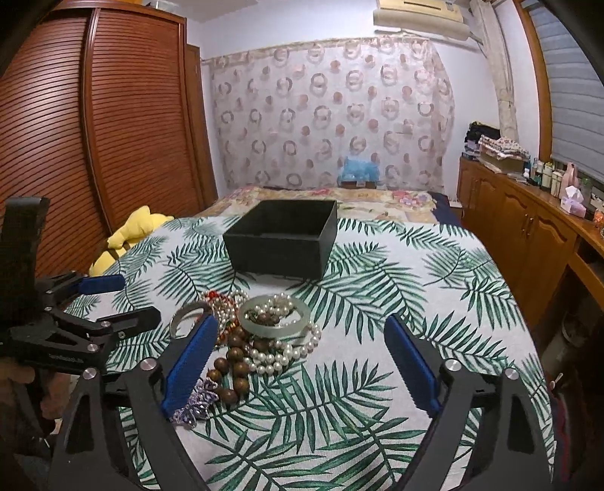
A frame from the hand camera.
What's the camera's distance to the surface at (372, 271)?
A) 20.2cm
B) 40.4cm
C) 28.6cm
C

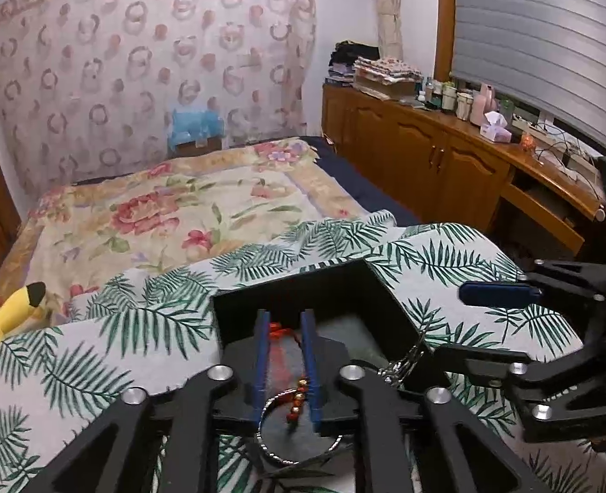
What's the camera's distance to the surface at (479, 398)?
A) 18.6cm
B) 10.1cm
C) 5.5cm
A

